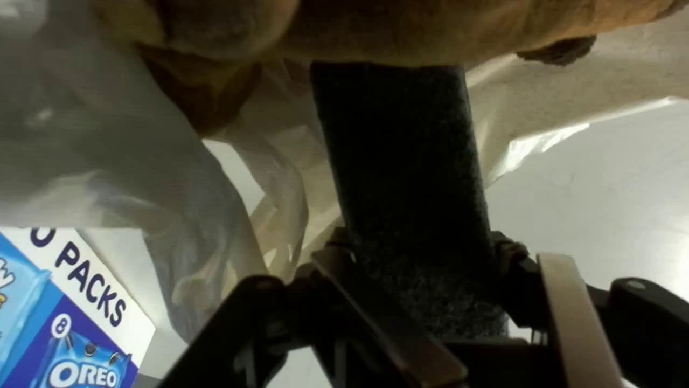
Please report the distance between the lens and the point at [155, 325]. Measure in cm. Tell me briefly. Roughly 36.8 cm.
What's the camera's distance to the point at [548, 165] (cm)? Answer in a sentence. The camera is 20.4 cm from the point at [548, 165].
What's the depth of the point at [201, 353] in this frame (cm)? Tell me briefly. Maybe 8.6 cm.
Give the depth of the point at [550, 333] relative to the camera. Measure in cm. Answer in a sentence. I'd estimate 9.0 cm.
